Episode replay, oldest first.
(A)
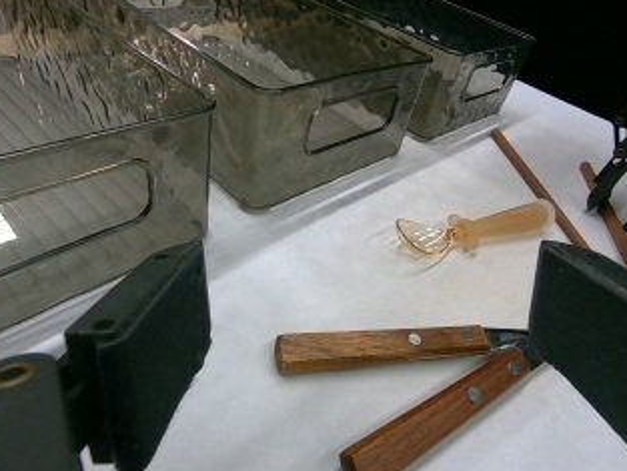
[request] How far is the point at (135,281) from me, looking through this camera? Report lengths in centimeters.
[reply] 8.0 cm.
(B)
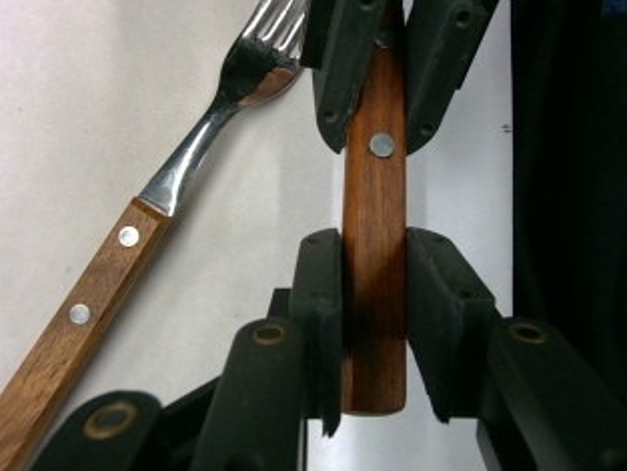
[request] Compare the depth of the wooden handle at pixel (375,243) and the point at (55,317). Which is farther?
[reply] The point at (55,317).
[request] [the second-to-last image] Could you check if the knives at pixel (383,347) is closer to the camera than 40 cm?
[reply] Yep.
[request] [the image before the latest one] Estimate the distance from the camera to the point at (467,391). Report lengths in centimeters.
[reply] 17.5 cm.
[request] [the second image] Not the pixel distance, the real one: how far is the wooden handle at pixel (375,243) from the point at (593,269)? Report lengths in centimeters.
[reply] 13.1 cm.
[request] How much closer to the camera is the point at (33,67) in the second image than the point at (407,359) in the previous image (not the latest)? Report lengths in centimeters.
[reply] 4.3 cm.
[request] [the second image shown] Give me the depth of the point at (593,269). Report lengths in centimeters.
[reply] 17.0 cm.
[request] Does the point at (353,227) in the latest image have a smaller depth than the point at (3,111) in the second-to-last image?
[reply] Yep.
